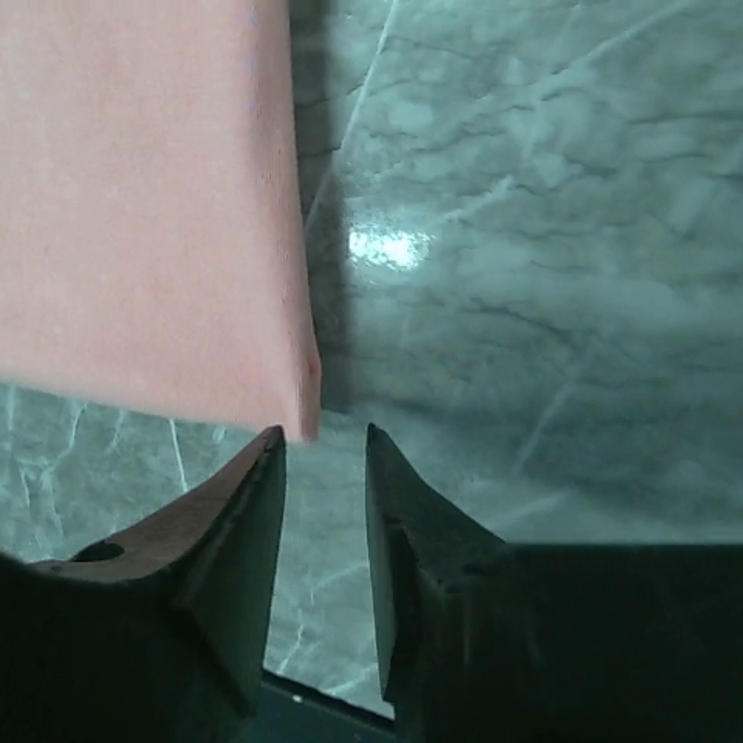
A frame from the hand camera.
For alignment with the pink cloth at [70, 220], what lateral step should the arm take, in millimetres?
Close to 69 mm to the left.
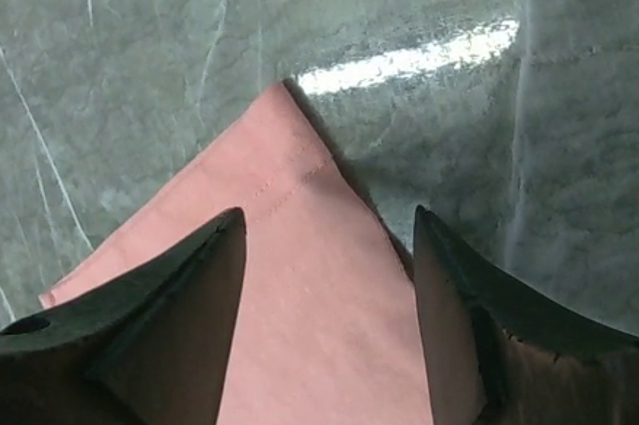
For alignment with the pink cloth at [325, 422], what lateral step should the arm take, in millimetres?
Close to 2 mm to the left.
